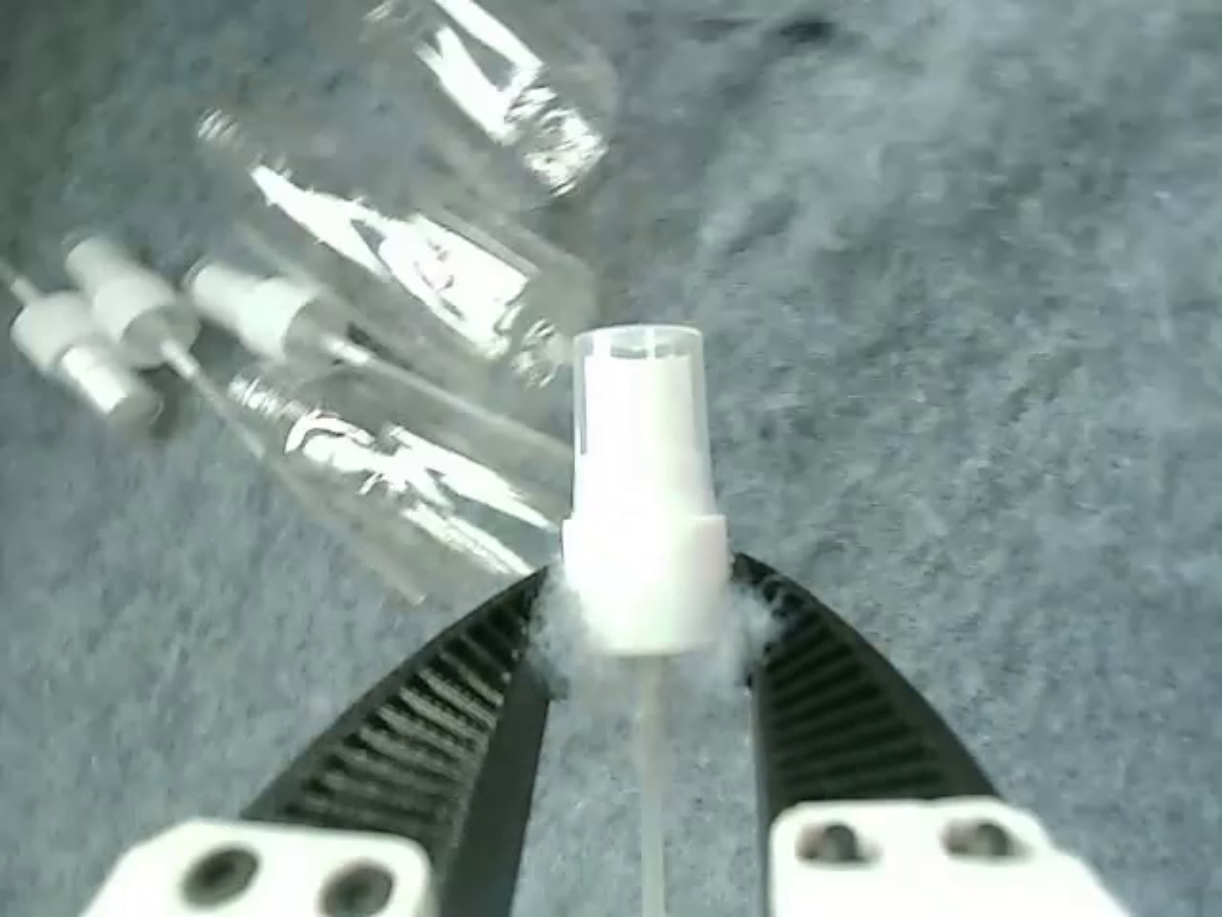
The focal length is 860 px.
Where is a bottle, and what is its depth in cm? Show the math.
Location: (443, 281)
Opposite edges: (345, 311), (424, 182)
Size in the image = √((424 − 345)² + (311 − 182)²) = 151 px
True size ≈ 4.0 cm
Depth = focal length × true size ÷ size in the image = 860 × 4.0 ÷ 151 = 22.8 cm
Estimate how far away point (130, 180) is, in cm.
25.4
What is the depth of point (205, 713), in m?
0.236
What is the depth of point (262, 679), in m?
0.232
